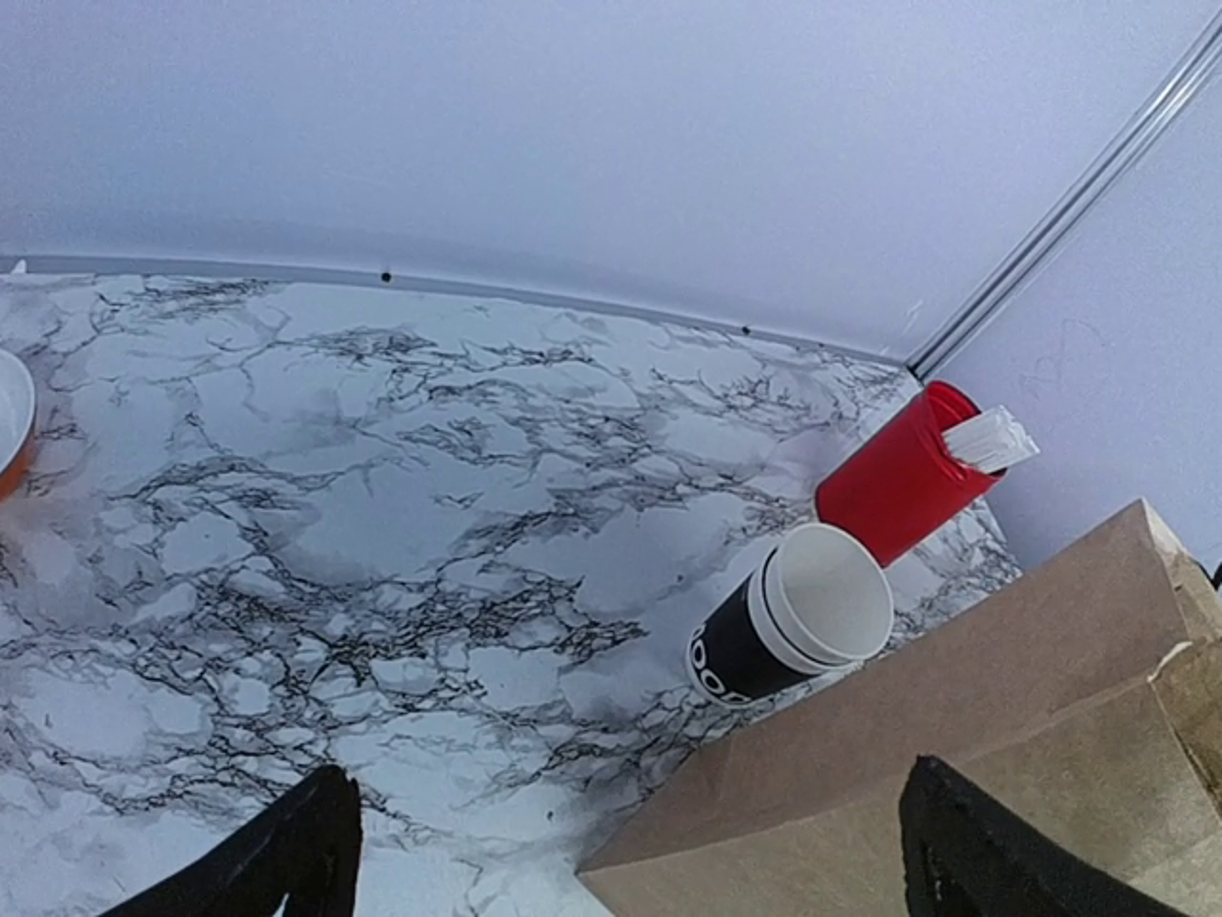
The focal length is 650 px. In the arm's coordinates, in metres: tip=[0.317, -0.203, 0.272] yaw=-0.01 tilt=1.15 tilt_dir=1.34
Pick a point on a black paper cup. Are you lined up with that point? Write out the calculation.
Black paper cup: at (812, 612)
Going straight down, the gripper lands at: (411, 864)
Gap right in the image: about 0.185 m
Gap up in the image: about 0.136 m
Image right, in the arm's axes = (cos(yaw), sin(yaw)) = (cos(-0.01), sin(-0.01)) = (1.000, -0.010)
Image up, in the arm's axes = (-sin(yaw), cos(yaw)) = (0.010, 1.000)
Move = gap right * image right + gap up * image up = 0.185 * (1.000, -0.010) + 0.136 * (0.010, 1.000) = (0.186, 0.134) m
Target = tip + move = (0.317, -0.203) + (0.186, 0.134) = (0.503, -0.069) m
Length of the move = sqrt(0.186^2 + 0.134^2) = 0.229 m
Lined up (within 0.02 m)? 0.229 >= 0.02, so no
